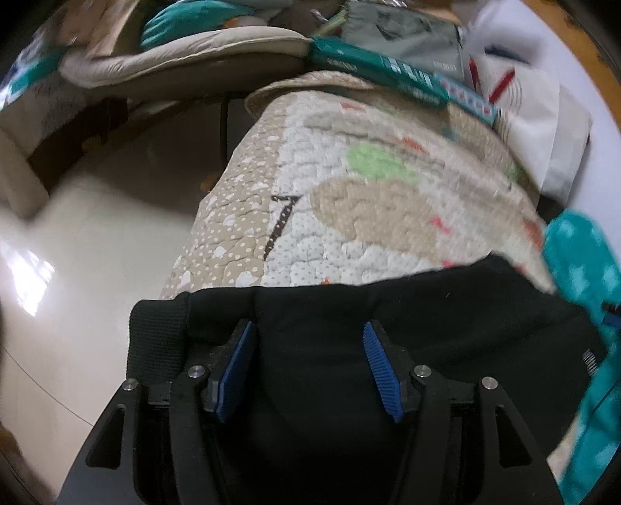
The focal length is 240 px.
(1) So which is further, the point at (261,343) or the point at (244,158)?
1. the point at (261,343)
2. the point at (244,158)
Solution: 2
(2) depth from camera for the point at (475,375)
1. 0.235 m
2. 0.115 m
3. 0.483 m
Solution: 2
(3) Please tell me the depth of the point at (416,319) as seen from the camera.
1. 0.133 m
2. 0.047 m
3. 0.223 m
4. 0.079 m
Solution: 1
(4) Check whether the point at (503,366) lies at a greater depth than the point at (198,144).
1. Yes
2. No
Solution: 2
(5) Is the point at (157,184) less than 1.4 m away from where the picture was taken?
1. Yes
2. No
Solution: 1
